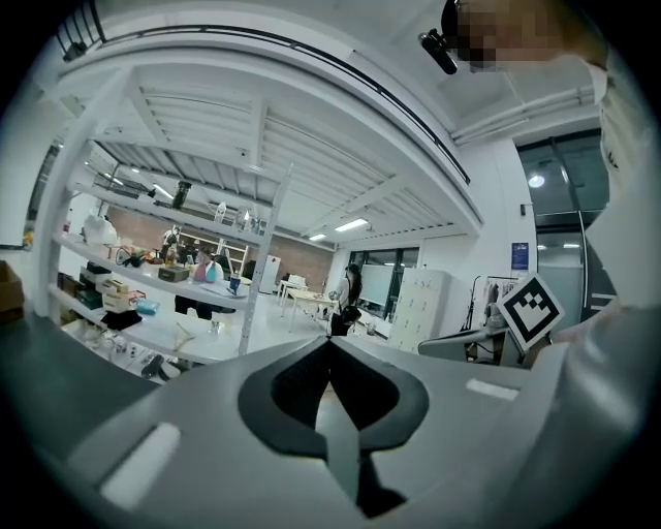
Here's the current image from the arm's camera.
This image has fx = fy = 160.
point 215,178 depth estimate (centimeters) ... 104
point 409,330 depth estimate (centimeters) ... 280
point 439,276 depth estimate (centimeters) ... 258
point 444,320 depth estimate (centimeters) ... 260
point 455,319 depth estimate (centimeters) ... 241
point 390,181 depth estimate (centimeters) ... 212
